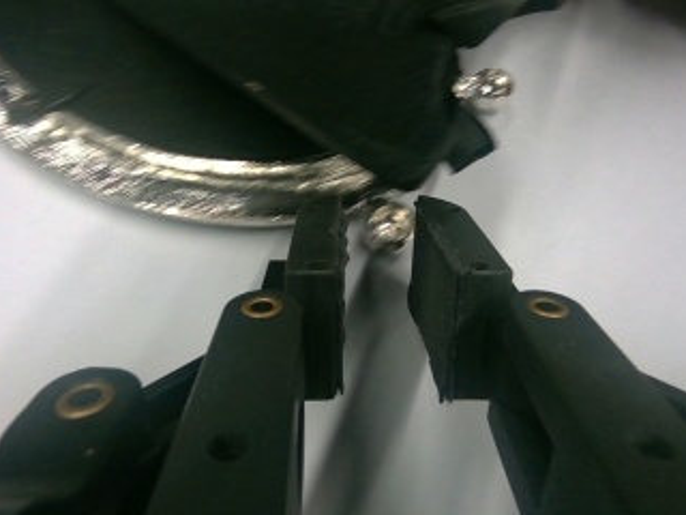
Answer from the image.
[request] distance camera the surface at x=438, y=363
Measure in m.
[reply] 0.081 metres
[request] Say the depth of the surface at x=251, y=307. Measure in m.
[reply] 0.070 metres
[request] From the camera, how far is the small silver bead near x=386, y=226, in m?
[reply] 0.103 metres
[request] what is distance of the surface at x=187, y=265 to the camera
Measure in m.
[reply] 0.111 metres
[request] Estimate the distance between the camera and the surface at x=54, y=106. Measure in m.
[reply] 0.118 metres
